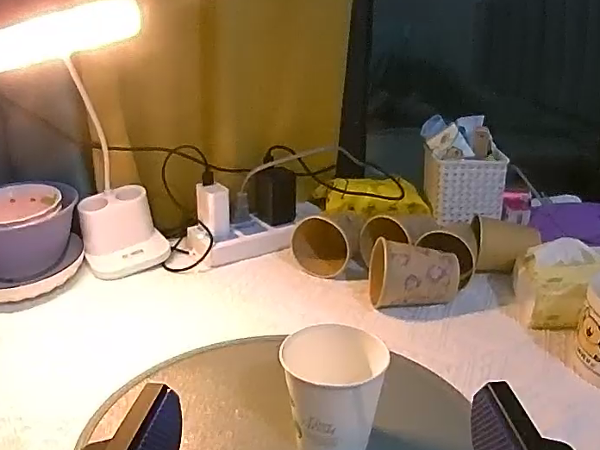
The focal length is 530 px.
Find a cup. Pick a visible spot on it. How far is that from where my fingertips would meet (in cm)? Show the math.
Where the fingertips would meet: pixel (330, 396), depth ~ 12.9 cm
Cup: pixel (334, 368), depth ~ 37.9 cm
Ahead = object depth - fingertip depth = 37.9 - 12.9 = 25.0 cm
Right of the fingertips ~ 0.5 cm
Down from the fingertips ~ 4.9 cm
Straight-line distance = sqrt(ahead**2 + right**2 + down**2) = sqrt(25.0**2 + 0.5**2 + 4.9**2) = 25.5 cm
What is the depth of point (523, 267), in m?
0.54
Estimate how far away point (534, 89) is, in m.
0.95
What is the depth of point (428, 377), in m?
0.45
